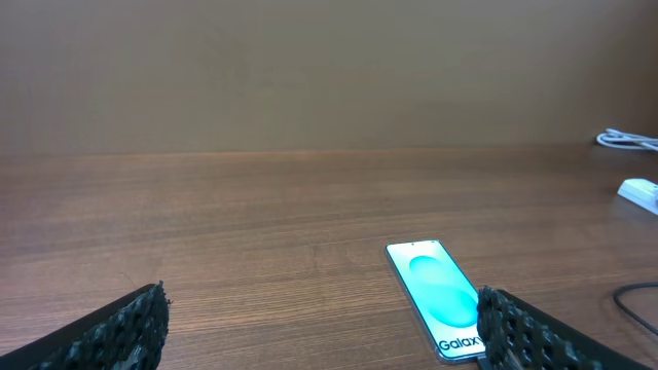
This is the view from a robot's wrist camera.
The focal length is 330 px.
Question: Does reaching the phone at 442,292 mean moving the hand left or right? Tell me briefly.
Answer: Right!

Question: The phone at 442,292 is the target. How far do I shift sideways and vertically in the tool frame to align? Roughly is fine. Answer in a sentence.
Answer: You'd move 111 mm right and 166 mm down.

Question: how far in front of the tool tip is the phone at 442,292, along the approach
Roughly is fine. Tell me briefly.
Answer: The phone at 442,292: 177 mm.

